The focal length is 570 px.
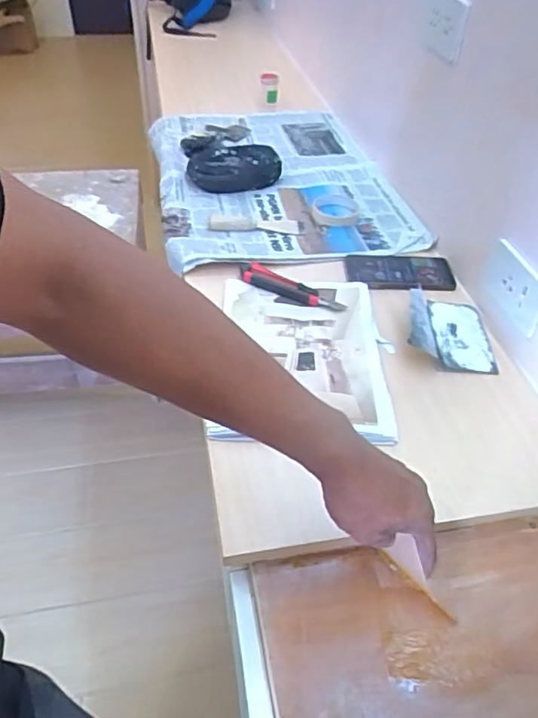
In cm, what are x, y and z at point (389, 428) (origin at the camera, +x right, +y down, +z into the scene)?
(13.8, 7.9, 64.6)

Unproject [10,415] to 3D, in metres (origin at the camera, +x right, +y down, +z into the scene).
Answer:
(-0.785, 0.173, 1.720)

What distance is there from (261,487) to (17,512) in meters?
1.137

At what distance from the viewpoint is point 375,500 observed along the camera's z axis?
43.0 cm

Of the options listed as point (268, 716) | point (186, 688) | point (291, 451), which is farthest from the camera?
point (186, 688)

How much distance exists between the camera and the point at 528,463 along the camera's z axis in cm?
61.0

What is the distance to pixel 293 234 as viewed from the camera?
949 millimetres

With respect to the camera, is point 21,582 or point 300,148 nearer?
point 300,148

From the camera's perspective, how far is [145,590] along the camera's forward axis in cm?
134.8

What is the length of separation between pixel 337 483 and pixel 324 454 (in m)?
0.031

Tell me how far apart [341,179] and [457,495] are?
0.694 metres

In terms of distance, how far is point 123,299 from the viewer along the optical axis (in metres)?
0.326

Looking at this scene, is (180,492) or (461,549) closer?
(461,549)

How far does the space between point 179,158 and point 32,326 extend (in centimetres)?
90.4

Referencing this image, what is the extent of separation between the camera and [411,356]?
2.435 ft

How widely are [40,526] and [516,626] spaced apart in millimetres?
1258

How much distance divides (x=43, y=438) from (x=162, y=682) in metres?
0.785

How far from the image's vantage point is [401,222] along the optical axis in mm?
969

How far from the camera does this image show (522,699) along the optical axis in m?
0.474

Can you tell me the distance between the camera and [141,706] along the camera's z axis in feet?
3.788

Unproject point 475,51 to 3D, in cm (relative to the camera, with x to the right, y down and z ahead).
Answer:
(47.3, -70.3, 129.4)

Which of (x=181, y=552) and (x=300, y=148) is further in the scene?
(x=181, y=552)

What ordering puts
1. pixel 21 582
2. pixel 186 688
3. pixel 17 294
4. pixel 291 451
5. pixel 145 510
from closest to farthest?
1. pixel 17 294
2. pixel 291 451
3. pixel 186 688
4. pixel 21 582
5. pixel 145 510
